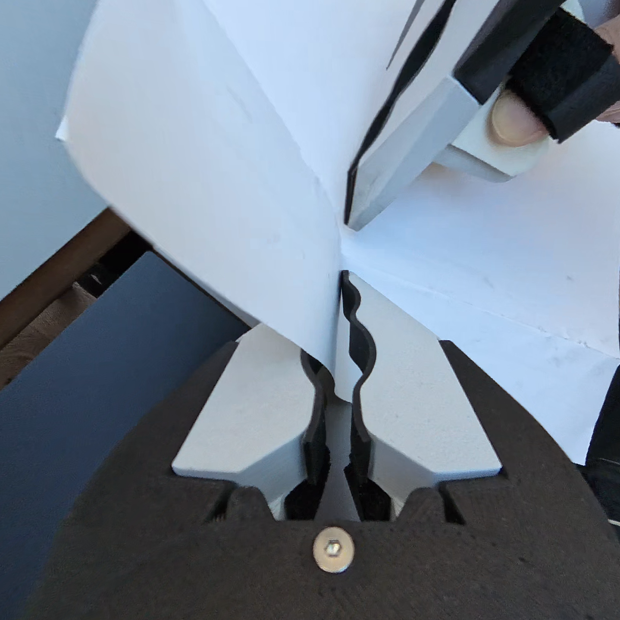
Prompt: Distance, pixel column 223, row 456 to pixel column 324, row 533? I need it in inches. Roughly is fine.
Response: 1

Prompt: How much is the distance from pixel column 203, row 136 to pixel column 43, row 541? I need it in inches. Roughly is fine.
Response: 6

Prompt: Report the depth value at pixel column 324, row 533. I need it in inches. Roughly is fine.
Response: 2

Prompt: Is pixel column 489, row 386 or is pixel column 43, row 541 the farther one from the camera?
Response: pixel column 43, row 541

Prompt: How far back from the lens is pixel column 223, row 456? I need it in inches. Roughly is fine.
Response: 3

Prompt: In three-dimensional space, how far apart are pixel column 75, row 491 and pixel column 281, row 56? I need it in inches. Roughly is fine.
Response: 7

